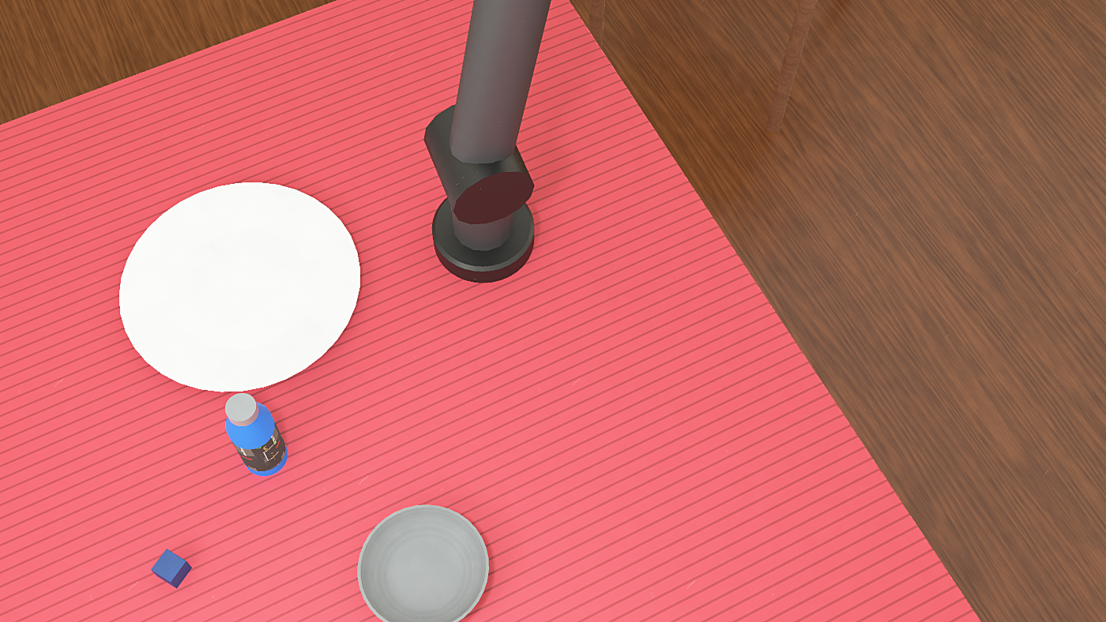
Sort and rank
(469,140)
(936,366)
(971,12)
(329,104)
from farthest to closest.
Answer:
(971,12)
(936,366)
(329,104)
(469,140)

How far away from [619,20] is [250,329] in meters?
1.35

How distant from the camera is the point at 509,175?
4.236 ft

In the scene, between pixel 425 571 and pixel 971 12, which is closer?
pixel 425 571

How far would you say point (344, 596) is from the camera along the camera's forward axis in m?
1.29

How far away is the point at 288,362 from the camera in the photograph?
4.561 feet

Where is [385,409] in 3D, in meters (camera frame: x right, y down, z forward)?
(-0.182, 0.107, 1.381)

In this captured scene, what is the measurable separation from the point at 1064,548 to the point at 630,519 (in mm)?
1041

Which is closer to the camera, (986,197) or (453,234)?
(453,234)

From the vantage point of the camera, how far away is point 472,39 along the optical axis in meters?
1.16

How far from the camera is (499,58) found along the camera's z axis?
115.4 cm

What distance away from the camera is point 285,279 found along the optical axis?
1.45 metres

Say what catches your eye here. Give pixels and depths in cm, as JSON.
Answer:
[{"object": "block", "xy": [171, 568], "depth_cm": 127.1}, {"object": "bowl", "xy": [423, 566], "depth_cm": 129.7}]

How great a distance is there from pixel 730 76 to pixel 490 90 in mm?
1364

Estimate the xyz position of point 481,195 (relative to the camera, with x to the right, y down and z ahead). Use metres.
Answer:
(-0.073, -0.119, 1.303)

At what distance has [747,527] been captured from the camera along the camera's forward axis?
52.14 inches

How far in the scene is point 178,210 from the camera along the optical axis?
147.6 cm

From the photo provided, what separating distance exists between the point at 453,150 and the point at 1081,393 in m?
1.36
